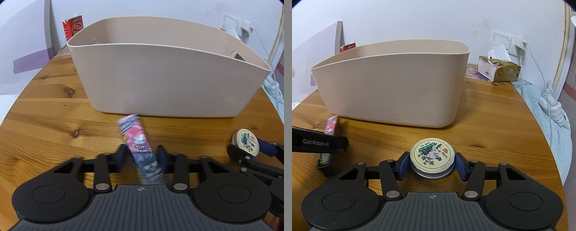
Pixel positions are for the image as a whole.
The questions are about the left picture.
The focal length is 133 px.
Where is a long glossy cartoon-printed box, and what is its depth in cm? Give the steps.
Pixel: (141, 149)
Opposite edges: (131, 155), (150, 147)
Size in pixels = √((150 − 131)² + (155 − 147)²) = 21 px
Physical size ≈ 2.2 cm
Depth = focal length × physical size ÷ size in pixels = 133 × 2.2 ÷ 21 = 13.9 cm
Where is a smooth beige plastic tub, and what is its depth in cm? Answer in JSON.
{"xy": [168, 78], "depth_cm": 13.3}
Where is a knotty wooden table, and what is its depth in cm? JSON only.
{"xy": [44, 113], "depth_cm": 20.8}
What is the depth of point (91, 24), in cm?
18.4
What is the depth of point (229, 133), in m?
0.19
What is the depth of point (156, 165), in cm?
12.9
